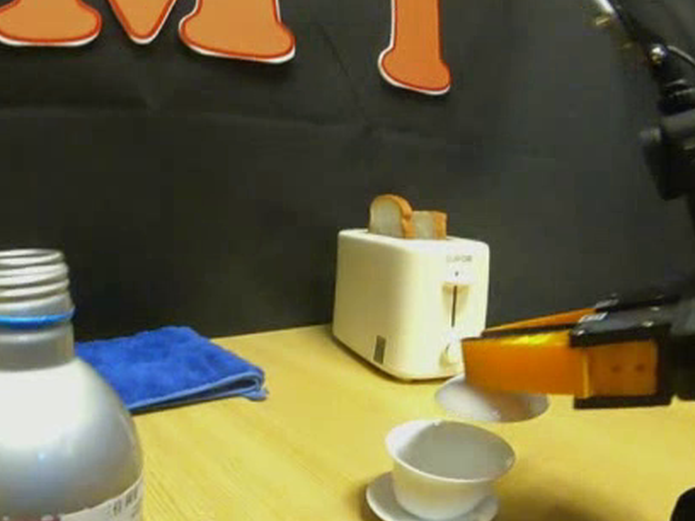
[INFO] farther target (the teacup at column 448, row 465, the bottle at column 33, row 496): The teacup
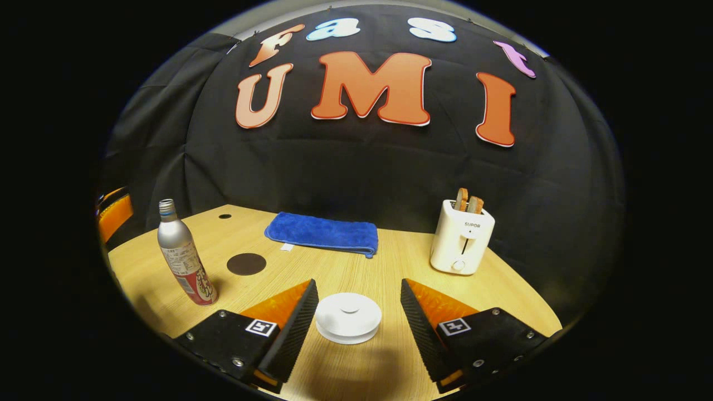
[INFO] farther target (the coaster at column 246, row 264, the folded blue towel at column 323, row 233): The folded blue towel
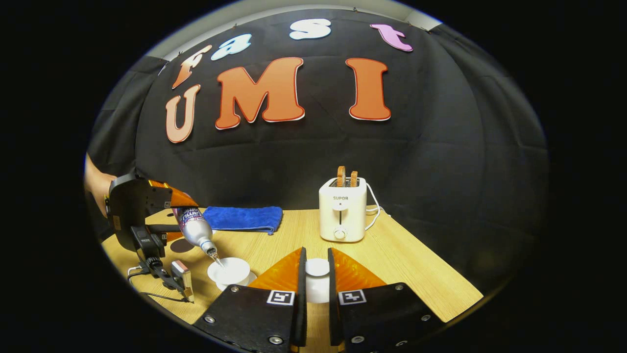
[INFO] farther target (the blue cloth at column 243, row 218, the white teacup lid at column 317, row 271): The blue cloth
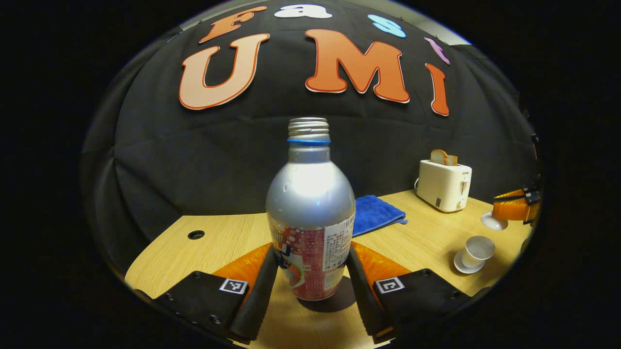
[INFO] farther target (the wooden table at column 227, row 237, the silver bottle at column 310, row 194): The wooden table
